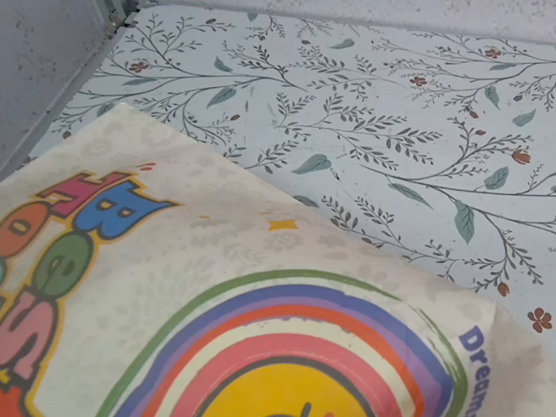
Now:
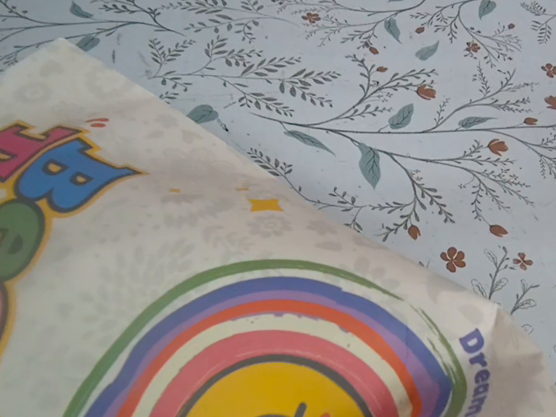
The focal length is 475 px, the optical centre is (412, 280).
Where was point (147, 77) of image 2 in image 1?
[273, 126]
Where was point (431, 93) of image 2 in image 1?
[526, 158]
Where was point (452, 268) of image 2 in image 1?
[538, 328]
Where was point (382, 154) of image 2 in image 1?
[477, 212]
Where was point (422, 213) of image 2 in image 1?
[512, 271]
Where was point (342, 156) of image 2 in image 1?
[439, 211]
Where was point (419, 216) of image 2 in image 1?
[509, 274]
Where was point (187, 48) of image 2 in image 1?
[309, 103]
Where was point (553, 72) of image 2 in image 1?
out of view
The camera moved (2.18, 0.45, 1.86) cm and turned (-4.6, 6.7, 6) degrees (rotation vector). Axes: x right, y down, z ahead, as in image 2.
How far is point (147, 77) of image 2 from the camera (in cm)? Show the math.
Same point in image 1: (273, 126)
Lens distortion: small, but non-square pixels can throw off triangulation
Depth: about 35.7 cm
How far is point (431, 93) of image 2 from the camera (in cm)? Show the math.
Same point in image 1: (526, 158)
Lens distortion: small, but non-square pixels can throw off triangulation
Depth: about 37.9 cm
